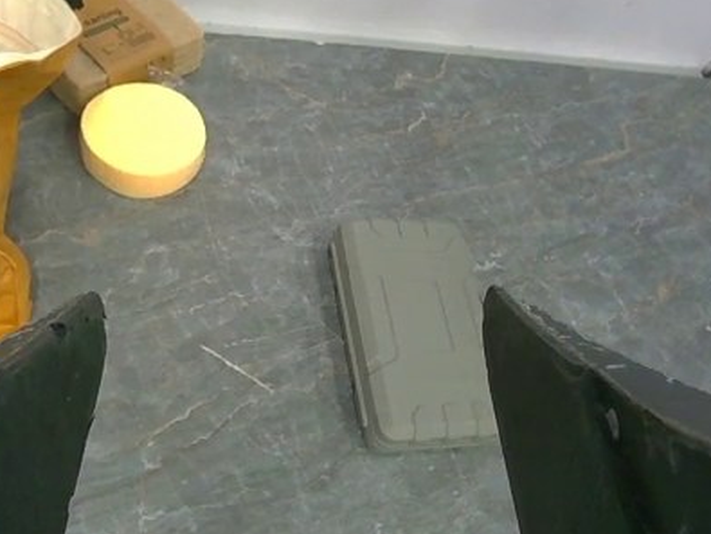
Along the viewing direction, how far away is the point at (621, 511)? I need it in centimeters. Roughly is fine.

Somewhere near 9 centimeters.

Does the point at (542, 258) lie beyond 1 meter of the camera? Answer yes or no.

no

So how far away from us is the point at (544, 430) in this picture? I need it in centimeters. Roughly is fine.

Its depth is about 12 centimeters.

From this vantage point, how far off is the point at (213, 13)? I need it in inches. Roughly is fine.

Roughly 30 inches.

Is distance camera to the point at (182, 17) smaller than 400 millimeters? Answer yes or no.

no

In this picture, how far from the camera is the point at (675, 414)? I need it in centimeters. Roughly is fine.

Somewhere near 9 centimeters.

